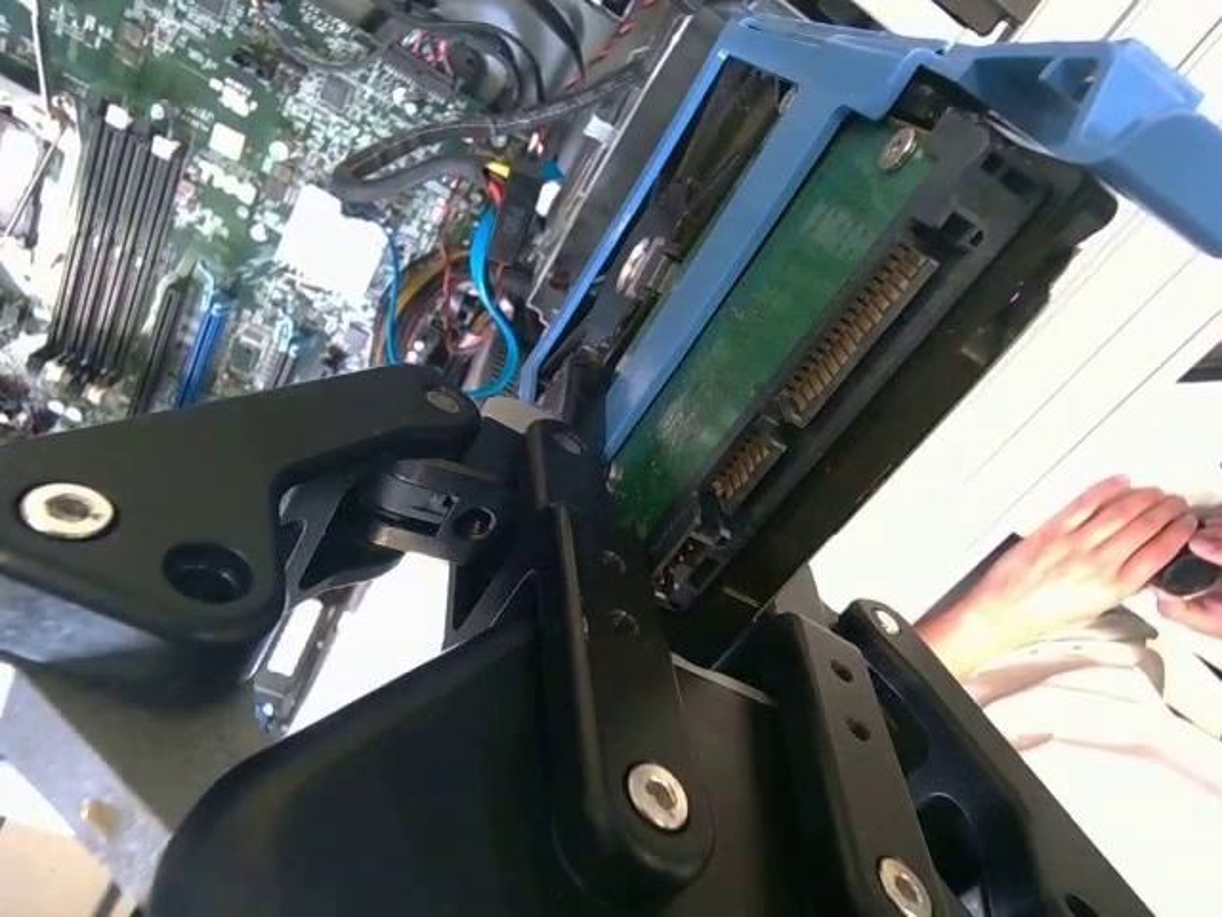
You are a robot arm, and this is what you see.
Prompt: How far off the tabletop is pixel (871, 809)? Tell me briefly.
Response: Its height is 13.1 inches.

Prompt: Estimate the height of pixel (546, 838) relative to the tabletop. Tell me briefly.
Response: Its height is 13.4 inches.

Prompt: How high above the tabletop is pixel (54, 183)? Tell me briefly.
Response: It's 0.0 inches up.

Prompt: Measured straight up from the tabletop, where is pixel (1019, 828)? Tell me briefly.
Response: It's 12.9 inches up.

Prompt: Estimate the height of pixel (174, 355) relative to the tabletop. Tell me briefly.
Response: Its height is 0.0 inches.

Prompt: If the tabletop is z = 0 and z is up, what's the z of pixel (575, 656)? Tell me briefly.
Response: Its height is 12.8 inches.

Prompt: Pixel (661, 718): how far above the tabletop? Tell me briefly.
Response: It's 13.0 inches up.

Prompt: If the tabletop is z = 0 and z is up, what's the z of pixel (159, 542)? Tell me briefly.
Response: Its height is 12.8 inches.

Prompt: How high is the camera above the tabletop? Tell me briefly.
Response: The camera is at 14.9 inches.

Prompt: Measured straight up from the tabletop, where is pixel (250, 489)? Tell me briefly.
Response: Its height is 12.4 inches.

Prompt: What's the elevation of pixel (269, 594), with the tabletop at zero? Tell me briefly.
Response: It's 12.9 inches up.

